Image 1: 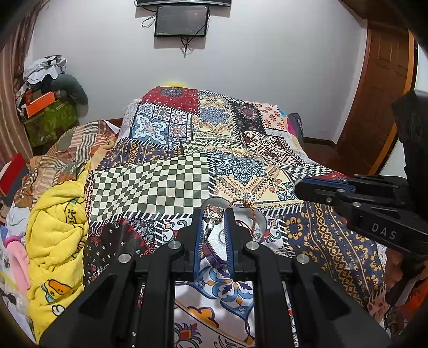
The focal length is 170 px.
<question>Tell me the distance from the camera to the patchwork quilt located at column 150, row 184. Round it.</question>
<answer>About 10 inches</answer>
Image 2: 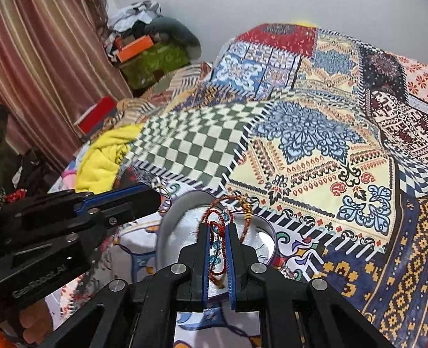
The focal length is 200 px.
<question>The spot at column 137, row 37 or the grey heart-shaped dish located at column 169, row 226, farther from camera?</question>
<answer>The spot at column 137, row 37</answer>
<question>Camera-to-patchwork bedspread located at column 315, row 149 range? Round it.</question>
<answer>About 7 inches</answer>
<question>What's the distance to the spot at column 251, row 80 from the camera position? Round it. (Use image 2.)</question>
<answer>About 17 inches</answer>
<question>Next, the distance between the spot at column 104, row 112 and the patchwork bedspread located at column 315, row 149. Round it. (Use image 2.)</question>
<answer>About 47 inches</answer>
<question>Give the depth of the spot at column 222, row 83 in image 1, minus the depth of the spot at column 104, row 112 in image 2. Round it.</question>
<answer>10 inches</answer>
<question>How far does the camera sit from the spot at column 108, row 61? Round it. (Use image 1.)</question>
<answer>About 37 inches</answer>
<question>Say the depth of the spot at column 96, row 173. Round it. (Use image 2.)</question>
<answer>About 17 inches</answer>
